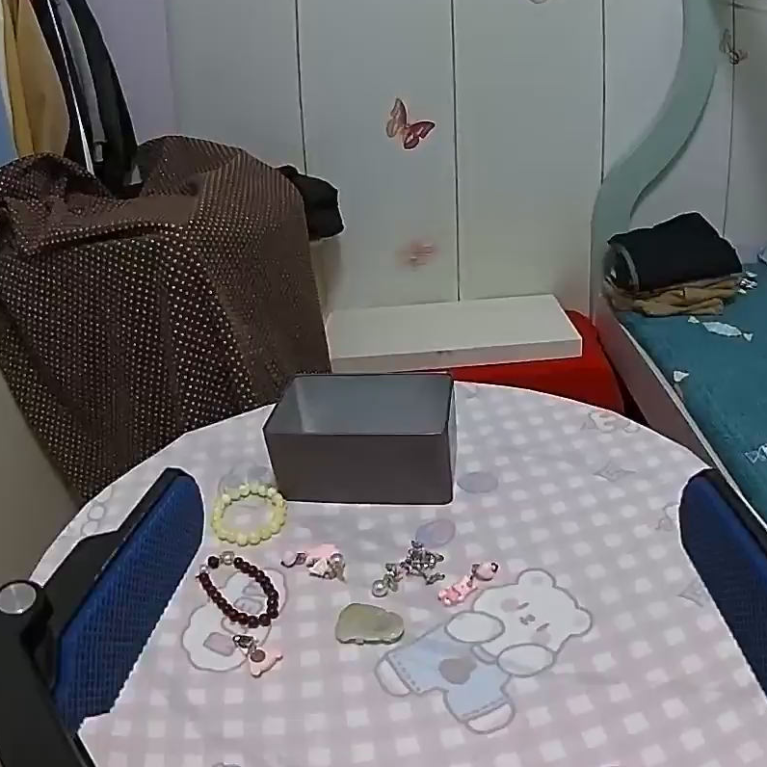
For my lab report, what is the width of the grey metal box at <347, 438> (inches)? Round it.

Around 6 in across.

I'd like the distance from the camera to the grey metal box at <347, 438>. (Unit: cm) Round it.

Its depth is about 43 cm.

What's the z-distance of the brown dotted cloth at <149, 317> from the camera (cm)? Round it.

Close to 82 cm.

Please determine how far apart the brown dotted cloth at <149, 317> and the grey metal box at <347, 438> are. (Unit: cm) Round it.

Approximately 55 cm.

